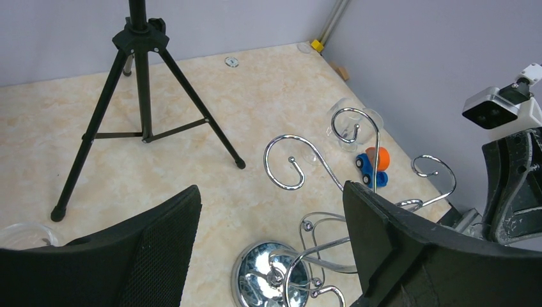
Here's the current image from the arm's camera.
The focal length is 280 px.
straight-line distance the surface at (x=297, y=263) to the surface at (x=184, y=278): 424 millimeters
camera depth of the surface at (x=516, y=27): 601 millimeters
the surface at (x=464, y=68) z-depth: 703 millimeters
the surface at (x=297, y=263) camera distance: 508 millimeters
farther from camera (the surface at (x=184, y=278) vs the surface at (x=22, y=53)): the surface at (x=22, y=53)
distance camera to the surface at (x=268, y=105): 750 millimeters
